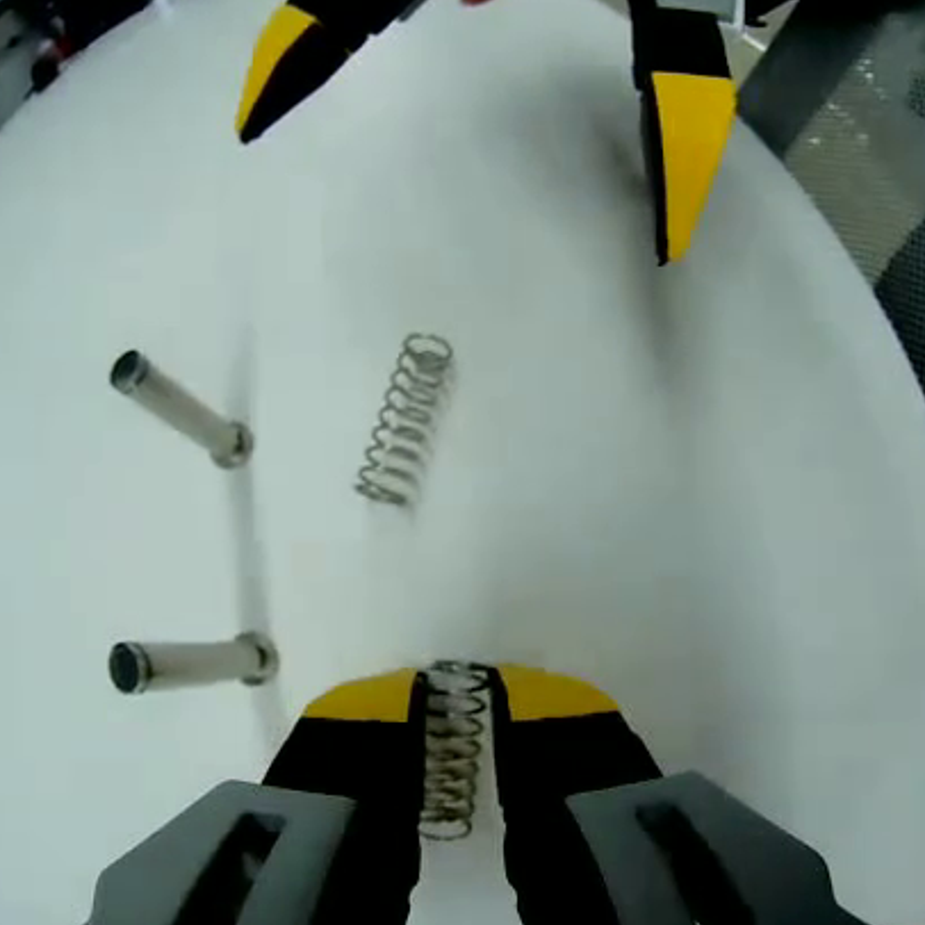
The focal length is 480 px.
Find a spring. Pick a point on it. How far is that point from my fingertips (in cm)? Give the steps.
Where the fingertips would meet: pixel (459, 667), depth ≈ 11.6 cm
Spring: pixel (402, 436), depth ≈ 14.2 cm
Ahead = object depth − fingertip depth = 14.2 − 11.6 = 2.6 cm
Right of the fingertips ≈ -1.7 cm
Down from the fingertips ≈ -6.0 cm
Total distance = √(ahead² + right² + down²) = √(2.6² + (-1.7)² + (-6.0)²) = 6.8 cm
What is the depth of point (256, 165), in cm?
21.5
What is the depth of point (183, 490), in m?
0.151
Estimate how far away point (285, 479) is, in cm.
14.7
